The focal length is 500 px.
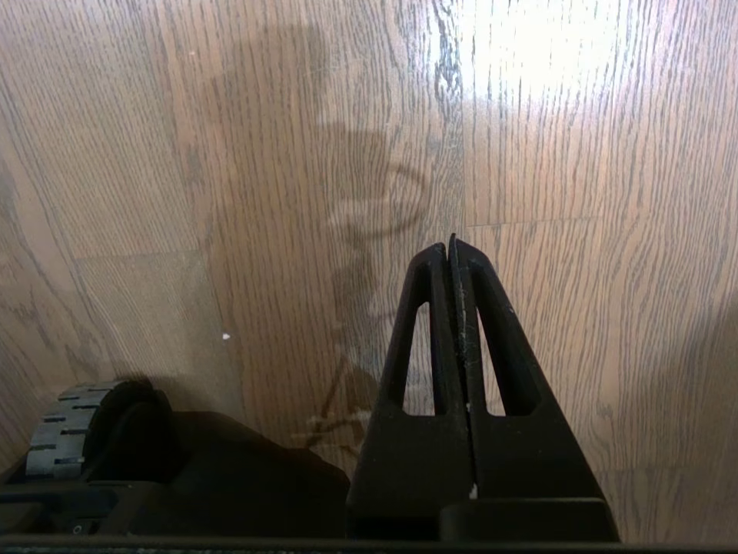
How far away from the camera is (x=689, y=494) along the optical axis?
0.56 metres

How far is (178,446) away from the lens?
0.56 meters

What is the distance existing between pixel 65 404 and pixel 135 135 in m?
0.24

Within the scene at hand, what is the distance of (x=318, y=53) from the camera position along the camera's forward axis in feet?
1.31

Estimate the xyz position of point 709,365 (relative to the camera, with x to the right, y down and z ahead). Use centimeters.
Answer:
(35.3, 9.2, 48.7)

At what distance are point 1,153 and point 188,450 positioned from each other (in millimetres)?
344

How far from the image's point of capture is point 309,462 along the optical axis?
569 millimetres

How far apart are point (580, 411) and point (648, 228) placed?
0.690ft

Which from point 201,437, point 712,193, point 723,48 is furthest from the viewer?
point 201,437

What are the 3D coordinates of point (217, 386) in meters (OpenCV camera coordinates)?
(-0.160, 0.115, 0.539)

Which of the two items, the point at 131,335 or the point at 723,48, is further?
the point at 131,335

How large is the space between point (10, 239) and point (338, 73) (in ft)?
1.14

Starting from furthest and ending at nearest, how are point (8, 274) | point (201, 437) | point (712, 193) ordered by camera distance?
1. point (201, 437)
2. point (8, 274)
3. point (712, 193)

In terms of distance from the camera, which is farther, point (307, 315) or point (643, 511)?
point (643, 511)

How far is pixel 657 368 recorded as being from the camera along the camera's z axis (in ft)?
1.62

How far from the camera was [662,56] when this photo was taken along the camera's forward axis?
37.9 centimetres

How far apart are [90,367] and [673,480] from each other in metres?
0.66

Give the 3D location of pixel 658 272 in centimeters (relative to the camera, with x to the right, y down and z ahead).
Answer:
(27.5, -0.4, 45.1)

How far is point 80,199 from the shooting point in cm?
46.8

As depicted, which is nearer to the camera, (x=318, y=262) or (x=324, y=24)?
(x=324, y=24)

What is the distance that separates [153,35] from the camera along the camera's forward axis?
0.41 meters

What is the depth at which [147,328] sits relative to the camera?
516mm

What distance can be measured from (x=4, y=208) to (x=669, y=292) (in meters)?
0.63
